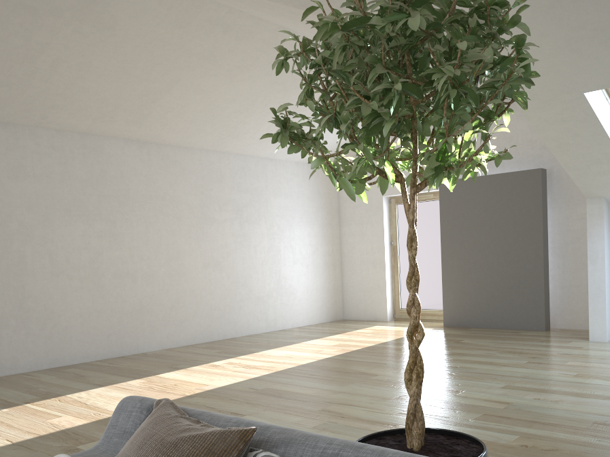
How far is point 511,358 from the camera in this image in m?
6.15

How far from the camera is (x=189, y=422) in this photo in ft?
5.48

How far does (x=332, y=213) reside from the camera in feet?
35.7

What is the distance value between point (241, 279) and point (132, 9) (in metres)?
4.35

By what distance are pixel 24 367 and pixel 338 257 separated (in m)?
5.65

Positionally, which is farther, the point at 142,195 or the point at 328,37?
the point at 142,195

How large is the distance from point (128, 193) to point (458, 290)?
489 cm

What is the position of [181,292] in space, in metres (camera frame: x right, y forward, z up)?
(-1.71, 8.43, -0.89)

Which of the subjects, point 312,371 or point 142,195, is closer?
point 312,371

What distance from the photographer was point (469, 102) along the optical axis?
1.55 metres

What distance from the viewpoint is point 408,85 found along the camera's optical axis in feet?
4.81

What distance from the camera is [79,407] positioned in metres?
4.94

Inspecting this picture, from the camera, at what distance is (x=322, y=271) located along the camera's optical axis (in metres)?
10.6

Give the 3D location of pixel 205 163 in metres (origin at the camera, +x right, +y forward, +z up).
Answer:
(-1.43, 8.90, 0.91)

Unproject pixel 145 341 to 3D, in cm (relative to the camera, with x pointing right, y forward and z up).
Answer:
(-210, 796, -150)

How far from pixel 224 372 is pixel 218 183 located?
3.60 metres

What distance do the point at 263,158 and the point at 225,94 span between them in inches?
81.9

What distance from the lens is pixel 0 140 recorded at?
6904mm

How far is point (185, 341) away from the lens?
8419mm

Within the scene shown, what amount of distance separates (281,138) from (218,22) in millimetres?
5133

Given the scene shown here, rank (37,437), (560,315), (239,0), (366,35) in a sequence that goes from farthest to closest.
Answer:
(560,315) → (239,0) → (37,437) → (366,35)

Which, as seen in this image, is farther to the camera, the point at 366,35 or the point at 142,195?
the point at 142,195

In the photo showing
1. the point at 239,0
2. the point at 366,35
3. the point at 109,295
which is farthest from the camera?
the point at 109,295
